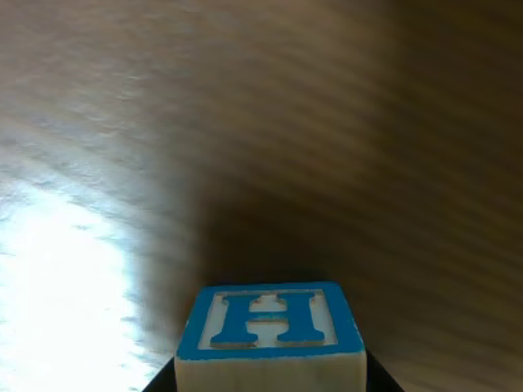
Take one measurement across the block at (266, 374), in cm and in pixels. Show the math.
Physical size ≈ 3.0 cm
Opposite edges: (176, 374), (365, 374)
Size in pixels = 365 - 176 = 189 px
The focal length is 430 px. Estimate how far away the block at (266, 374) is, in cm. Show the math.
Depth = focal length · physical size / size in pixels = 430 · 3.0 / 189 = 6.8 cm
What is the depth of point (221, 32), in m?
0.081
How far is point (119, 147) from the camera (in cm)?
8.4
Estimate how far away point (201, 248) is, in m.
0.090
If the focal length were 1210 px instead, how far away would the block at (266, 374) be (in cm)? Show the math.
Depth = focal length · physical size / size in pixels = 1210 · 3.0 / 189 = 19.2 cm
